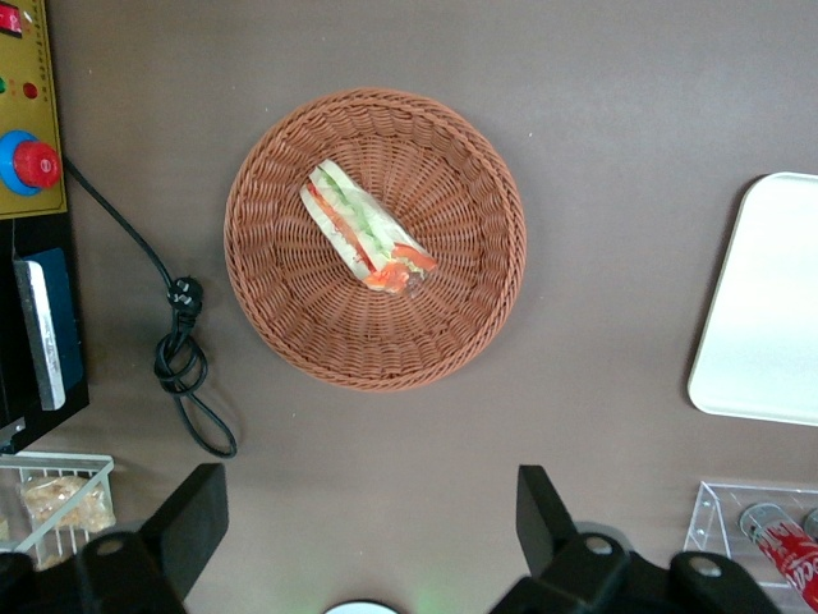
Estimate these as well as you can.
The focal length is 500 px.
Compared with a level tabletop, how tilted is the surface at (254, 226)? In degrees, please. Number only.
60
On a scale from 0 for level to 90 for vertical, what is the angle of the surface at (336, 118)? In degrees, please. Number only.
60
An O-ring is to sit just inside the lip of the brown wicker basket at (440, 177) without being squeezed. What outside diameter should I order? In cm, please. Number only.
27
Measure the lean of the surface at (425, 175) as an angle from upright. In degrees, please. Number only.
83
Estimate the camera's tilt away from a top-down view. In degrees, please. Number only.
16
